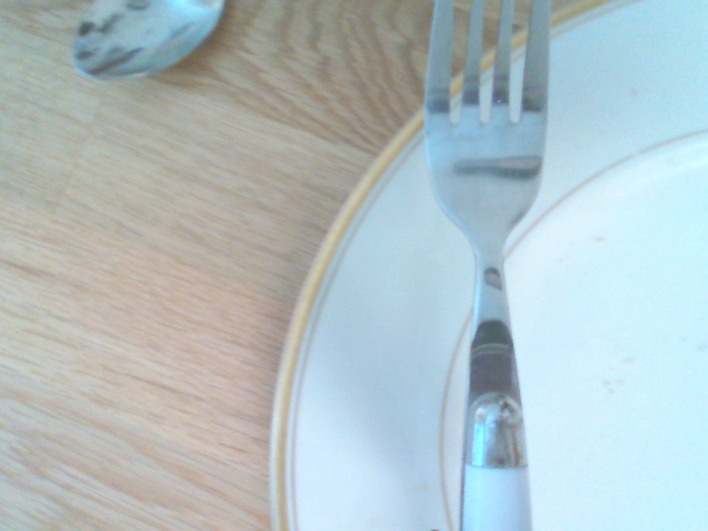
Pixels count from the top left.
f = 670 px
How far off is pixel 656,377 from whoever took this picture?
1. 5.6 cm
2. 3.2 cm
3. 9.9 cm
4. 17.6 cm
4
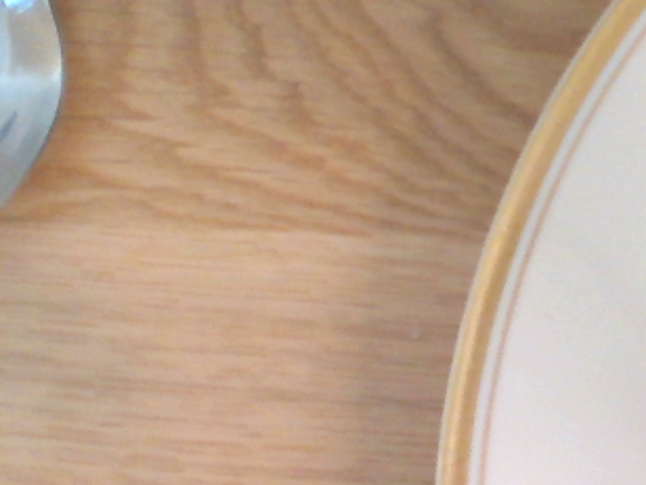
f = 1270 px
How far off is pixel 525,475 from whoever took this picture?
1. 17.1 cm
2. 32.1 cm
1
